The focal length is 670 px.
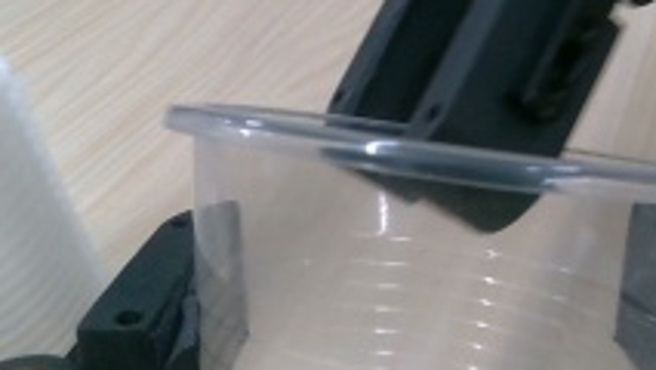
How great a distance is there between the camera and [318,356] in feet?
0.210

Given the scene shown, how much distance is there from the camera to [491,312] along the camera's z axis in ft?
0.196

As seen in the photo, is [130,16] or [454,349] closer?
[454,349]

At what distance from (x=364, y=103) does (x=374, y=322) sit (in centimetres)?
6.8

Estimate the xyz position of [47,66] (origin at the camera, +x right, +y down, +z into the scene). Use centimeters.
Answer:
(-14.8, -6.3, 36.4)

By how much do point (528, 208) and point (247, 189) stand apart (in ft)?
0.087

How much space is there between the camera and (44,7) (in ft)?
1.381

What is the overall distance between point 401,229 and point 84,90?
0.313 metres

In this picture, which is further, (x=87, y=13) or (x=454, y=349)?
(x=87, y=13)

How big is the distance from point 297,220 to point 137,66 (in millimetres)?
317

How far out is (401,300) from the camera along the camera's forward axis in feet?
0.199

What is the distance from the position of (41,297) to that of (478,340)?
0.146 m

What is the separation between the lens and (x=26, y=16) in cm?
41.2

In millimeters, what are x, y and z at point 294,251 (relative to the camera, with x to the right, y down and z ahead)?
(-3, 6, 63)

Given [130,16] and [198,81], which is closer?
[198,81]

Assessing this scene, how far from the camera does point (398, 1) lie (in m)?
0.129

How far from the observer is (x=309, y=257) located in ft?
0.205

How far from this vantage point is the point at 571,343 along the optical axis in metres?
0.061

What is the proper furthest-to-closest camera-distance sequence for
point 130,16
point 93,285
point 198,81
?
point 130,16 → point 198,81 → point 93,285

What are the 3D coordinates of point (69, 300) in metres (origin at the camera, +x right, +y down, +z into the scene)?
(-0.071, 0.032, 0.186)

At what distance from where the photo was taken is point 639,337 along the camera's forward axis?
6.3cm

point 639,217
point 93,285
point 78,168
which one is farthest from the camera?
point 78,168

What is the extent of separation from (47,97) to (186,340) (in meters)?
0.298
